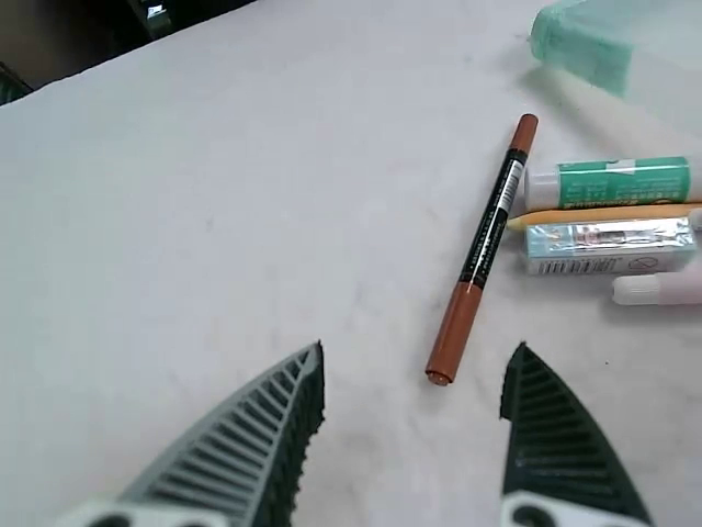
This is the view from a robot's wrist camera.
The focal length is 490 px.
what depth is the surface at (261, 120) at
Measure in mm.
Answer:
Maybe 301 mm.
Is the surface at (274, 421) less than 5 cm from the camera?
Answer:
nope
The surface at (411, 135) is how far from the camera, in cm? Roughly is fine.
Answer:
Close to 27 cm.
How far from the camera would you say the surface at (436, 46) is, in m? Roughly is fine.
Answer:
Roughly 0.30 m.
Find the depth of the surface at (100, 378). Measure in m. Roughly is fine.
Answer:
I'd say 0.23 m.
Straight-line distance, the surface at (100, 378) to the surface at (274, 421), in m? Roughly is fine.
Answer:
I get 0.17 m.
